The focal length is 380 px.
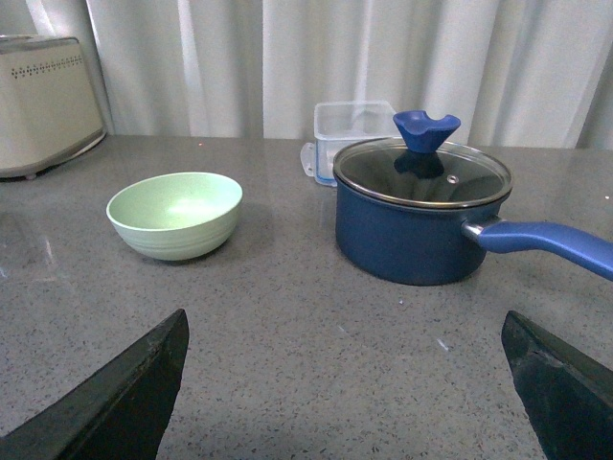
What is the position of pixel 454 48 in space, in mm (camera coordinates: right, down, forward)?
(242, -305, 620)

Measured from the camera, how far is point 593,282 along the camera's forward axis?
0.354 metres

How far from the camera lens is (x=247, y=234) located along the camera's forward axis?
427 millimetres

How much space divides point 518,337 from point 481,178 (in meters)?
0.280

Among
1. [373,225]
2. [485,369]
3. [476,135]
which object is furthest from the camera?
[476,135]

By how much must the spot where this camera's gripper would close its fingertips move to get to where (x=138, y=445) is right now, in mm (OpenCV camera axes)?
(-42, 20, -24)

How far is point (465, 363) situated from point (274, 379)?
137 millimetres

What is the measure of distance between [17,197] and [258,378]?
469mm

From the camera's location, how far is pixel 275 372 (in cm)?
26.7

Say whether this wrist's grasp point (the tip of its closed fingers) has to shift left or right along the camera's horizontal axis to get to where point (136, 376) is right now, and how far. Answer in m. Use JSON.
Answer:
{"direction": "left", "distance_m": 0.041}

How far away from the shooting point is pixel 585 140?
2.335 ft

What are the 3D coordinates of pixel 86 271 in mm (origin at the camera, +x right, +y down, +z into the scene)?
(-215, 36, 370)

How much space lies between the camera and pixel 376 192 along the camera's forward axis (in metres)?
0.315

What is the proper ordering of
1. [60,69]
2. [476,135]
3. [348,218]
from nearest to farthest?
[348,218], [60,69], [476,135]

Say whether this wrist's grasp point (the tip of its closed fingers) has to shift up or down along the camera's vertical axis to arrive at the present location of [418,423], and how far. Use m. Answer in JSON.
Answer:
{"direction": "down", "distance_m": 0.094}

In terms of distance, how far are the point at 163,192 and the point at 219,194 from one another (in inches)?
2.49

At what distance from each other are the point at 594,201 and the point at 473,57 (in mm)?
295

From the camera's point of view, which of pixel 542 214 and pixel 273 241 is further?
pixel 542 214

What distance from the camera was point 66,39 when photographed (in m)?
0.627

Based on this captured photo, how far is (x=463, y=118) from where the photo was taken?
684 millimetres

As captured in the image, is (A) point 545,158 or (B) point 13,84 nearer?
(B) point 13,84

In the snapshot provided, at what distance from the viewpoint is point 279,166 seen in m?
0.610

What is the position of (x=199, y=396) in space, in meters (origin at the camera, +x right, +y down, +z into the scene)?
(-0.071, 0.107, 0.251)

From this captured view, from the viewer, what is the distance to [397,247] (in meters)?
0.329

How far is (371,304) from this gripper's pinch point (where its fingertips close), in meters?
0.235

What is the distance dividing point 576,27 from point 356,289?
0.596m

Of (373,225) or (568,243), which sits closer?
(568,243)
